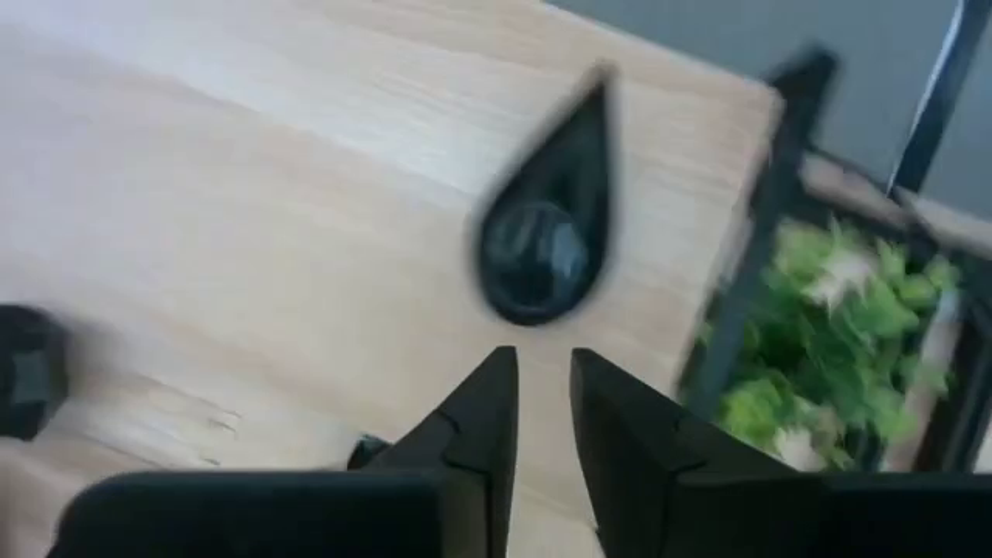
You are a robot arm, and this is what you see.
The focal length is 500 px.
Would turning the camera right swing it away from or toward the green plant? Toward
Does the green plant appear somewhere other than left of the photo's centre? Yes
